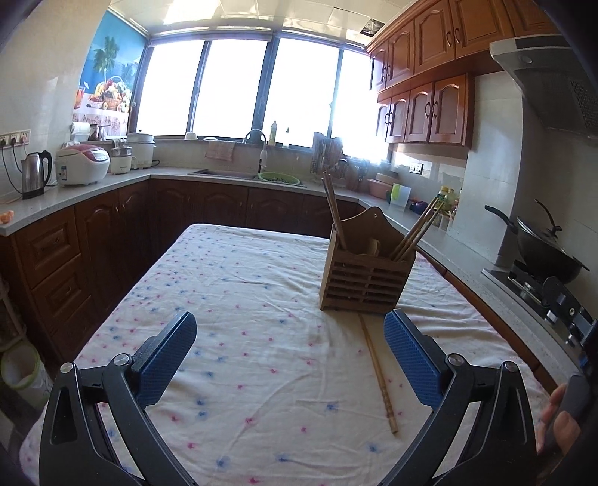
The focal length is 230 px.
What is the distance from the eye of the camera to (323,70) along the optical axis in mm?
1744

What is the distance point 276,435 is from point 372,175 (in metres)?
2.04

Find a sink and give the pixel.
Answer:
(224, 173)

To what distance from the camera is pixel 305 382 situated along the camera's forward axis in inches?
9.75

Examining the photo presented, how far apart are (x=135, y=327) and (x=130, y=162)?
1540 millimetres

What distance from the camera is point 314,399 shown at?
224 millimetres

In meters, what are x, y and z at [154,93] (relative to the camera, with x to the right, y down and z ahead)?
(-1.362, -1.551, 1.678)

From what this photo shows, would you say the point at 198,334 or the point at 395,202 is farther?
the point at 395,202

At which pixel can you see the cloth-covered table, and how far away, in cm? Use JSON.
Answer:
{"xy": [231, 299], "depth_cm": 38.3}

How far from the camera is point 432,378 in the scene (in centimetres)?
5.8

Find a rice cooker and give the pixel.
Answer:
(82,164)

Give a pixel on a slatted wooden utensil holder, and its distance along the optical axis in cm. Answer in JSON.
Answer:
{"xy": [364, 277], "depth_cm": 37.1}

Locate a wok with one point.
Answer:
(545, 251)

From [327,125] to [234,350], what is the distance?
214.8 centimetres

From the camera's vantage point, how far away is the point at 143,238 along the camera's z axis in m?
1.38

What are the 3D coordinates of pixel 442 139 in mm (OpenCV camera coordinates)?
(837, -574, 944)

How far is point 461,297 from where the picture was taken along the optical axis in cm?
48.7

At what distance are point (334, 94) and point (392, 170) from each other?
0.93m

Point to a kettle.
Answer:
[35,174]

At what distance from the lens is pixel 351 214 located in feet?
4.91

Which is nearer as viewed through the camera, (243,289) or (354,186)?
(243,289)

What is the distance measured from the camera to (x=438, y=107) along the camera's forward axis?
0.94 meters

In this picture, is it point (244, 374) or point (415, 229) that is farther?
point (415, 229)
